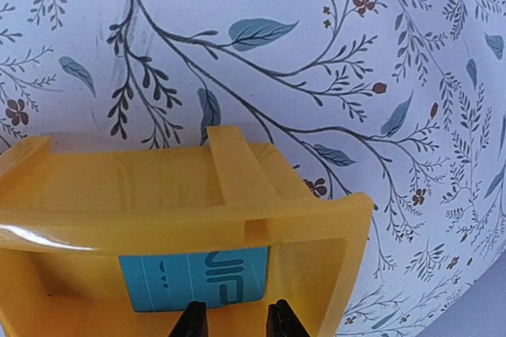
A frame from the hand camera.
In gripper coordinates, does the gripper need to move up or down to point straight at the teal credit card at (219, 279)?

down

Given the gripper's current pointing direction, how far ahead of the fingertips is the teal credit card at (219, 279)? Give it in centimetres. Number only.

4.9

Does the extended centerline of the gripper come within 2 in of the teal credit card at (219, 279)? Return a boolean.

true

